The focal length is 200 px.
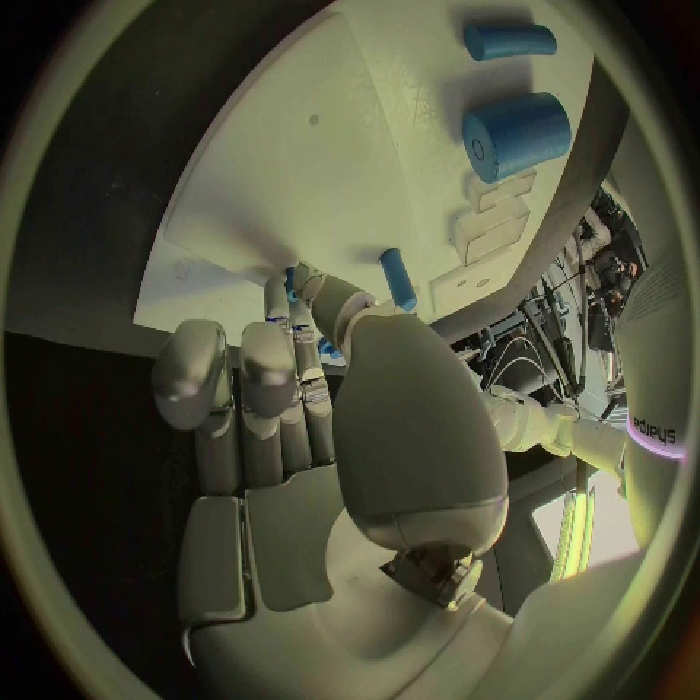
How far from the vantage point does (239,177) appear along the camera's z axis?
0.072 metres

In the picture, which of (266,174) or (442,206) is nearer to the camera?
(266,174)

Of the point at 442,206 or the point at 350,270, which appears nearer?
the point at 442,206

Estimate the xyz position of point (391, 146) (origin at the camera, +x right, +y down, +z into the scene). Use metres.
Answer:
(0.024, -0.085, 0.080)

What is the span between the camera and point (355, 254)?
0.144 metres

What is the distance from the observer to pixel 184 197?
0.217 ft

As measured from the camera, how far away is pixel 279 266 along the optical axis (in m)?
0.131

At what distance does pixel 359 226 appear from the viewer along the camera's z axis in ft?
0.402

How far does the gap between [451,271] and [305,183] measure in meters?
0.188

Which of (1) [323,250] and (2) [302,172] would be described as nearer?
(2) [302,172]

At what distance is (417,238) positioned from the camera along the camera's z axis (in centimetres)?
14.6

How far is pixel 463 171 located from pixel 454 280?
133 millimetres

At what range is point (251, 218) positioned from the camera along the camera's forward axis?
0.303 ft

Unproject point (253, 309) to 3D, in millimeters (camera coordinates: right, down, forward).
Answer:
(-87, -30, 173)

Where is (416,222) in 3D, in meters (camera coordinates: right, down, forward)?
(0.055, -0.078, 0.133)

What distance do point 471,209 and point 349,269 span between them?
4.30 inches

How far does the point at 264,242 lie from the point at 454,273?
0.668ft

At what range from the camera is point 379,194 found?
0.344 feet

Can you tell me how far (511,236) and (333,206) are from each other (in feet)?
0.545

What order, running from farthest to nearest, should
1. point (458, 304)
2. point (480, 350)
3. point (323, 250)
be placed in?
point (480, 350) > point (458, 304) > point (323, 250)

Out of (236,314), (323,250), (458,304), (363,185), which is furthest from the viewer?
(458,304)

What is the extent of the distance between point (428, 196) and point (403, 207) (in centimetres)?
1.9

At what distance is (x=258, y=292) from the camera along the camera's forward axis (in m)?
0.155
